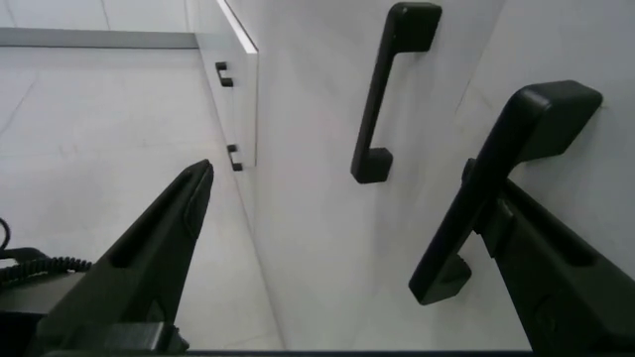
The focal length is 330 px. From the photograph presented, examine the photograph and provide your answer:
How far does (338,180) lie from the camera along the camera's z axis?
0.26 m

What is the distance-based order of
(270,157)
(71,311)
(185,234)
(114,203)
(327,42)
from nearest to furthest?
(71,311)
(185,234)
(327,42)
(270,157)
(114,203)

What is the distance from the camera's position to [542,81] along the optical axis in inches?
3.82

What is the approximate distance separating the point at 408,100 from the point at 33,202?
113.2 cm

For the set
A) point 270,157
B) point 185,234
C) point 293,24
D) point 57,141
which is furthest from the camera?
point 57,141

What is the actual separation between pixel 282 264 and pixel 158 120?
956mm

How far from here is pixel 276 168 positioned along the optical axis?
45.9 centimetres

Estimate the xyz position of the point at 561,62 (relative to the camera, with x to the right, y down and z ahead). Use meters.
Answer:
(0.072, -0.034, 0.091)

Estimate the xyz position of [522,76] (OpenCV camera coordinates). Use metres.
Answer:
(0.068, -0.033, 0.102)

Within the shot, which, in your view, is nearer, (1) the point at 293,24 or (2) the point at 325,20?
(2) the point at 325,20

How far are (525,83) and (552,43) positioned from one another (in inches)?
0.53

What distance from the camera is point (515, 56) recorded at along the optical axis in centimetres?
10.3

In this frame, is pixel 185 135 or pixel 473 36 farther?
pixel 185 135

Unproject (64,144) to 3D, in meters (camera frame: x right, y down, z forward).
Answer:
(-0.853, -0.122, 1.099)

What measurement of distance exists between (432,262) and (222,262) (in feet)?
2.47

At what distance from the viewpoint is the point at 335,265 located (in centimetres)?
28.5

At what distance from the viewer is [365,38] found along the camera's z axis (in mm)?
194

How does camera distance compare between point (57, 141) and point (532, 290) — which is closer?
point (532, 290)

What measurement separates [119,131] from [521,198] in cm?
131.6

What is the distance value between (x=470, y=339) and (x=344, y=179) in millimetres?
134

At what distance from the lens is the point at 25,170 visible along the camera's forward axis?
100.6 centimetres

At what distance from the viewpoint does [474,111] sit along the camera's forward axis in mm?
123

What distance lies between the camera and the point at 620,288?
0.07 meters
